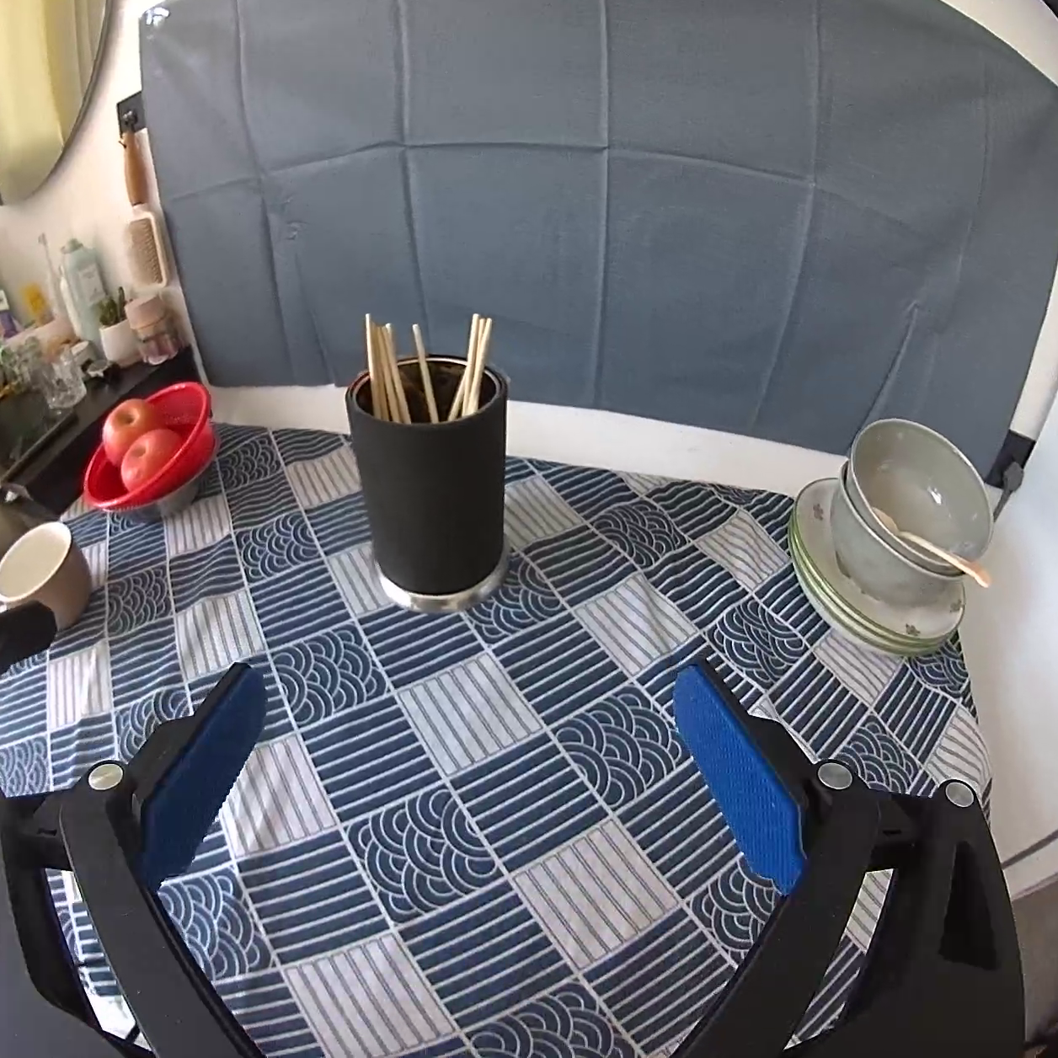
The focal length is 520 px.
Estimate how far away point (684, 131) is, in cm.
35.4
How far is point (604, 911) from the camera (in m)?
0.230
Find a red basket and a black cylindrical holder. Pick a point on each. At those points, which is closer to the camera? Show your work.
Red basket: at (186, 405), depth ≈ 53.3 cm
Black cylindrical holder: at (430, 478), depth ≈ 32.5 cm
Depths: 32.5 < 53.3
Answer: black cylindrical holder
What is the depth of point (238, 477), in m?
0.544
